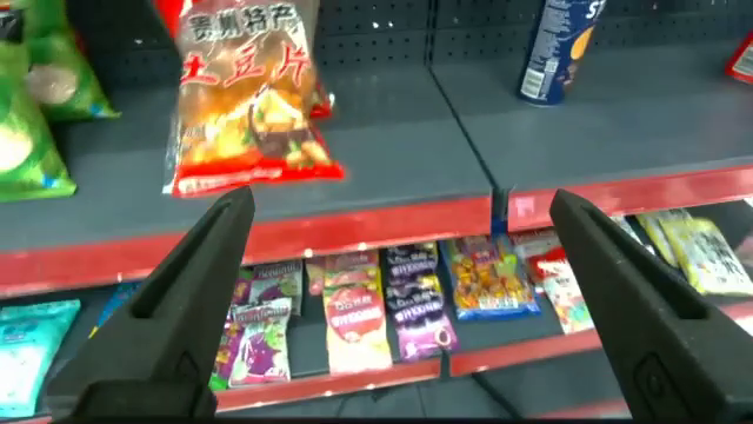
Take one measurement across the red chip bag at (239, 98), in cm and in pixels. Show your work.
True size ~ 16.9 cm
Endpoints: (179, 98), (326, 98)
Size in pixels = 326 - 179 = 147 px
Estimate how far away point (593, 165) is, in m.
0.428
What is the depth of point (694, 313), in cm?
8.3
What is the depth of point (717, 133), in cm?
47.4
